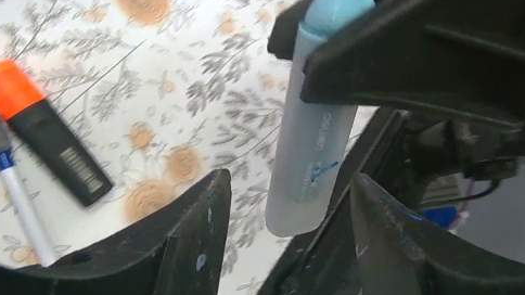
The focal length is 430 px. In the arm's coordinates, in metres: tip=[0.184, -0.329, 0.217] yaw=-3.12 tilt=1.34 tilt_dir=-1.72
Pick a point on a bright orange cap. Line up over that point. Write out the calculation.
Bright orange cap: pixel (5, 87)
Going straight down, the gripper lands at: (289, 181)
Offset right in the image ≈ -0.090 m
Offset up in the image ≈ 0.084 m
Image right, in the arm's axes = (cos(yaw), sin(yaw)) = (cos(-3.12), sin(-3.12)) = (-1.000, -0.022)
Image up, in the arm's axes = (-sin(yaw), cos(yaw)) = (0.022, -1.000)
Move = offset right × image right + offset up × image up = -0.090 × (-1.000, -0.022) + 0.084 × (0.022, -1.000) = (0.092, -0.082) m
New position = tip + move = (0.184, -0.329) + (0.092, -0.082) = (0.276, -0.411) m
Length of the move = √(0.092² + (-0.082)²) = 0.123 m
Lined up to begin with (within 0.02 m)? 0.123 ≥ 0.02, so no
